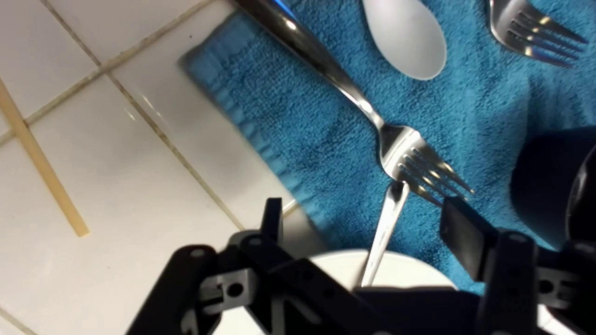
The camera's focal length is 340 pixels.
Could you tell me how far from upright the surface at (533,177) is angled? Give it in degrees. 12
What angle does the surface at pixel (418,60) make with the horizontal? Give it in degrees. 9
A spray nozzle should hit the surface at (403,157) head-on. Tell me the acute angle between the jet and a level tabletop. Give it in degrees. 87
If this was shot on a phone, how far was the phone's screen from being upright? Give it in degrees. 70
